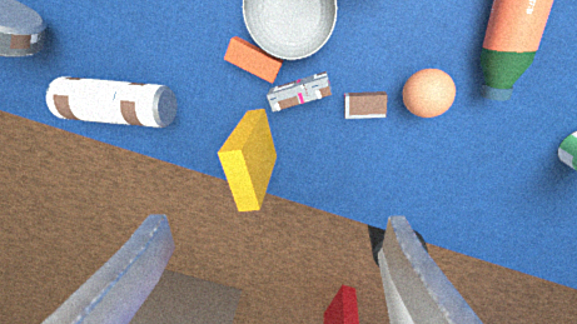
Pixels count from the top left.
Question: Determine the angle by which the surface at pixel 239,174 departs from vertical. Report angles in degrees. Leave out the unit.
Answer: 89

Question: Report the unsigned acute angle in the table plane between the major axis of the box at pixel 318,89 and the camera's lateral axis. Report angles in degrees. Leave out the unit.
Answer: 20

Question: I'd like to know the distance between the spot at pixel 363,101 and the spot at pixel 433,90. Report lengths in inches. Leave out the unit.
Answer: 3

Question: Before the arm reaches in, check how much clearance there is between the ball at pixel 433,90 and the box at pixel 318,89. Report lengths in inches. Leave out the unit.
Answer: 3

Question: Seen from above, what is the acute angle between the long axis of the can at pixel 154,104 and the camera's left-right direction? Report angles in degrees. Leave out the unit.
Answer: 2

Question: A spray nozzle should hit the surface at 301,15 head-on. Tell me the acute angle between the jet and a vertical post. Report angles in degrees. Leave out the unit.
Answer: 0

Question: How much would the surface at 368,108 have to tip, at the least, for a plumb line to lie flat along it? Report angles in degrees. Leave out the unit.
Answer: 90

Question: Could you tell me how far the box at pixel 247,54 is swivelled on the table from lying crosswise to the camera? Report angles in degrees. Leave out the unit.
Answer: 24

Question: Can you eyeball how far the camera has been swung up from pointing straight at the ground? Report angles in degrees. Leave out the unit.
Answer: 33

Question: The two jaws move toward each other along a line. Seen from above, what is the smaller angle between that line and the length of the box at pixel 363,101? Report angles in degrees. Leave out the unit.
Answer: 5

